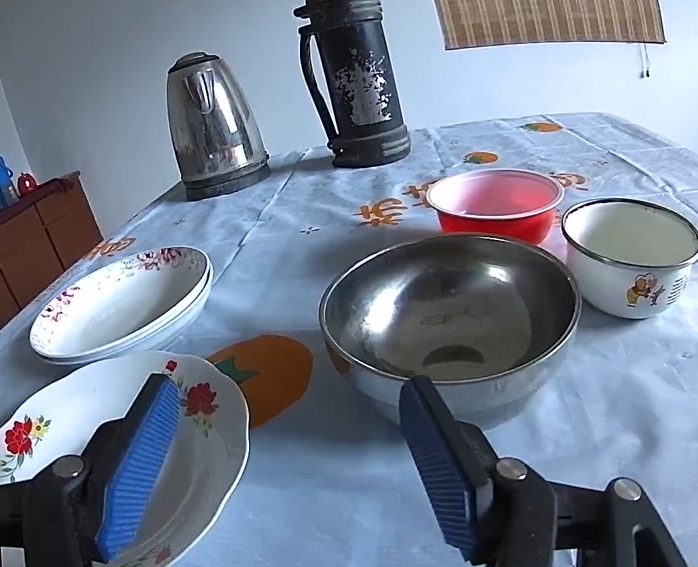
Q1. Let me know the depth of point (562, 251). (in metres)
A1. 0.329 m

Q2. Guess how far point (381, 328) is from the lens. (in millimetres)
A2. 238 mm

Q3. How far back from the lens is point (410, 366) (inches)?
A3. 8.8 in

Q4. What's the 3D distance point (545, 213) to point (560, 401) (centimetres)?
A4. 14.4 cm

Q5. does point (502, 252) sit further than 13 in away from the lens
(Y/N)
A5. N

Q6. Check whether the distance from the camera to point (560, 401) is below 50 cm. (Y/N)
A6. Y

